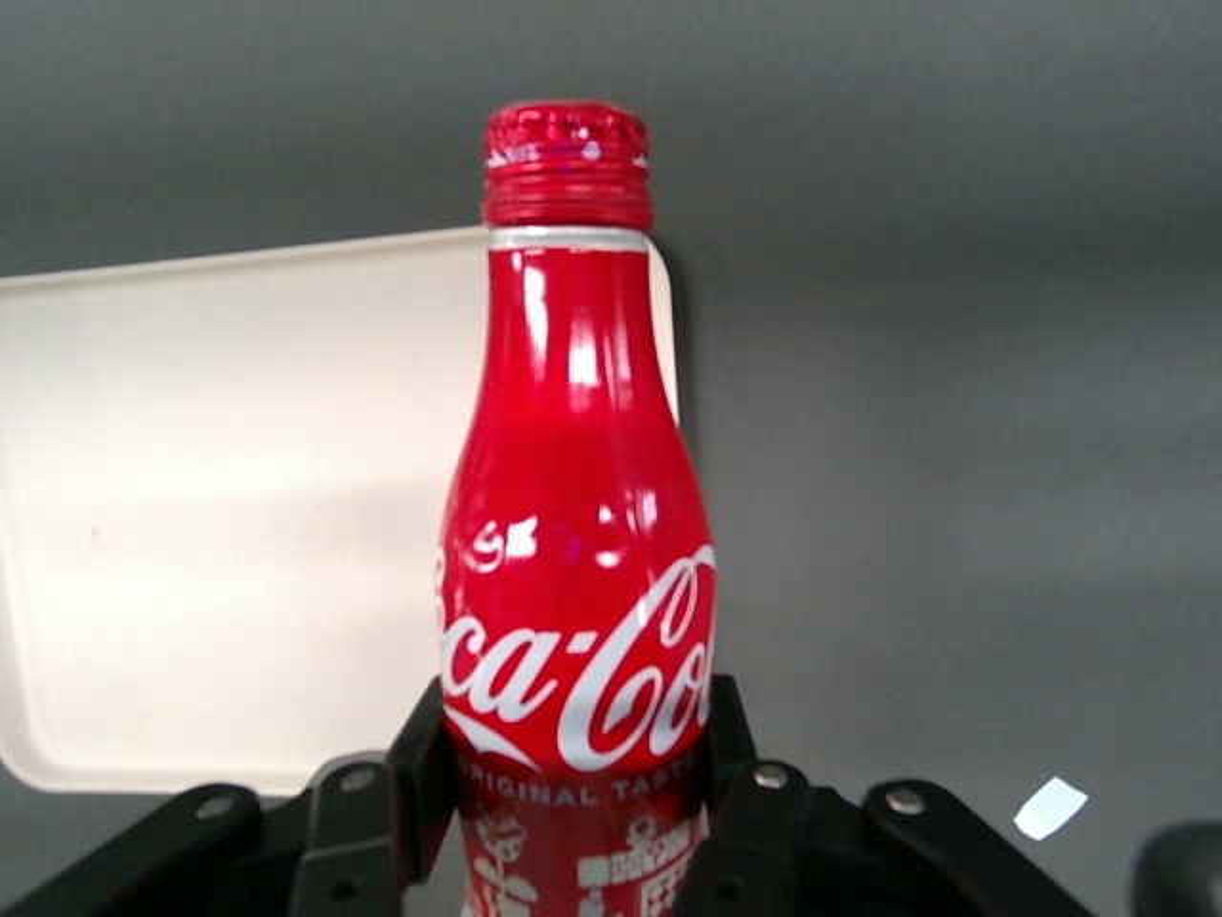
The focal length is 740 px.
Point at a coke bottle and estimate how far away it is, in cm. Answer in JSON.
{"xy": [573, 572], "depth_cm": 10.6}
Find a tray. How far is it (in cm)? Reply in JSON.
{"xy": [212, 535], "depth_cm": 37.3}
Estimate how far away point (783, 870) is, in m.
0.080
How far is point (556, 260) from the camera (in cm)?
10.8
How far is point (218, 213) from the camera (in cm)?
35.5
